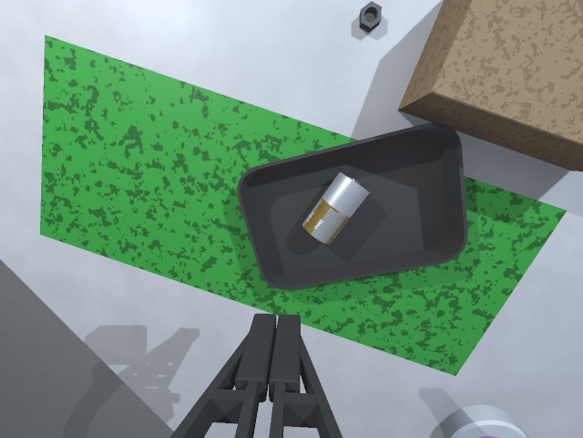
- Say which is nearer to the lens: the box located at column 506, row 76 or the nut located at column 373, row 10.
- the box
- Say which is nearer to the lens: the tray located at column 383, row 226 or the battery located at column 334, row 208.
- the battery
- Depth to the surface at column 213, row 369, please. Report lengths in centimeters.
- 31.7 centimeters
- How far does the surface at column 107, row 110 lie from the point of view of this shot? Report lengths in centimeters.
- 24.2 centimeters
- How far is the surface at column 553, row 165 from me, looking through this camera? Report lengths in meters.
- 0.219 meters
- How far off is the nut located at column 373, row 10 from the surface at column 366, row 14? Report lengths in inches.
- 0.2 inches
